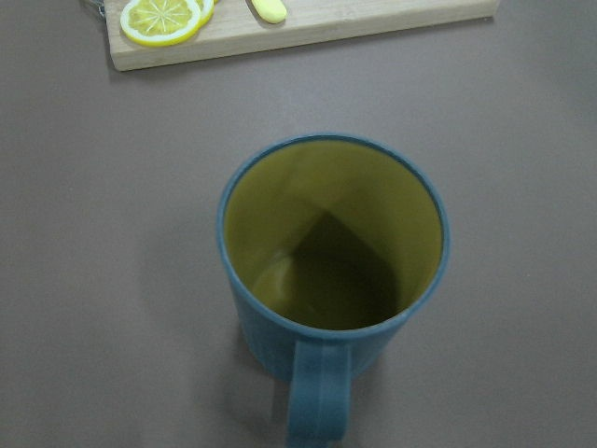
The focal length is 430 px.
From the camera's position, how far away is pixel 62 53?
33.3 cm

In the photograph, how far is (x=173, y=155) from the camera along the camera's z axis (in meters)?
0.286

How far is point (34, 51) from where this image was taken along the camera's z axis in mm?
332

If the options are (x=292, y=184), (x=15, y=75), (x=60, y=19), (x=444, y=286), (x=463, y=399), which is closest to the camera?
(x=292, y=184)

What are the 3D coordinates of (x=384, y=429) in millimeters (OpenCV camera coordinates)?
(41, 97, 206)

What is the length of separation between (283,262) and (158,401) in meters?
0.093

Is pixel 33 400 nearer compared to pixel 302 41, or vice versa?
pixel 33 400

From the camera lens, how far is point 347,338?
13.1cm

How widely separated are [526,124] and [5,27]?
414mm

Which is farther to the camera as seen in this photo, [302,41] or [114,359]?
[302,41]

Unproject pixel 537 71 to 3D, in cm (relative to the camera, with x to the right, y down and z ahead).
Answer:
(19.5, -12.7, 35.3)

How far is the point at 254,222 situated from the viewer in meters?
0.193

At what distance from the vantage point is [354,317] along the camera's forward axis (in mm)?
229

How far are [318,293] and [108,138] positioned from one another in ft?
0.580

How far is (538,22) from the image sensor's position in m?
0.390

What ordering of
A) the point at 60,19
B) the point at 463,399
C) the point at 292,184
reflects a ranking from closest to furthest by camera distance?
the point at 292,184, the point at 463,399, the point at 60,19

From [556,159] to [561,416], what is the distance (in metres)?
0.175

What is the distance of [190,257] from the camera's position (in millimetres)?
248

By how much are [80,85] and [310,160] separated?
225 mm

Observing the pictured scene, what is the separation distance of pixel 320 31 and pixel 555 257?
238 millimetres

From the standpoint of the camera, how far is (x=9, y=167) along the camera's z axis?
0.899 feet

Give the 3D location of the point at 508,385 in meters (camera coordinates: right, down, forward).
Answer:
(0.107, 0.081, 0.220)
